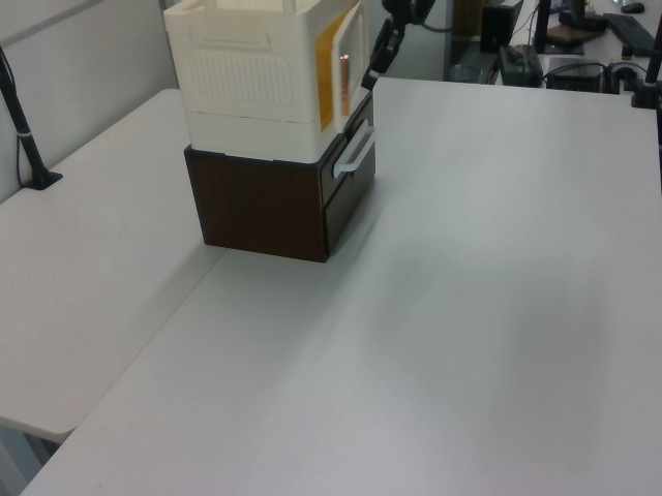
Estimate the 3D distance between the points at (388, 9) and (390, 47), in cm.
5.7
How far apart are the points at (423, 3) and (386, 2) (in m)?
0.058
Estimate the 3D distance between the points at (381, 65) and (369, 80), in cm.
4.1
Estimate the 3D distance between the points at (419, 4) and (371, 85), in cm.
15.3
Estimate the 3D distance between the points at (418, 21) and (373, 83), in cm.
12.4
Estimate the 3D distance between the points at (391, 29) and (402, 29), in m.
0.018
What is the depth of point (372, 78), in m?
1.039
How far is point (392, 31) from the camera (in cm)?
97.0
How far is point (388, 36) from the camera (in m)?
0.981
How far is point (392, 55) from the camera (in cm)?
97.5
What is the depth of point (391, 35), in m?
0.977
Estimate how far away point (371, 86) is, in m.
1.050
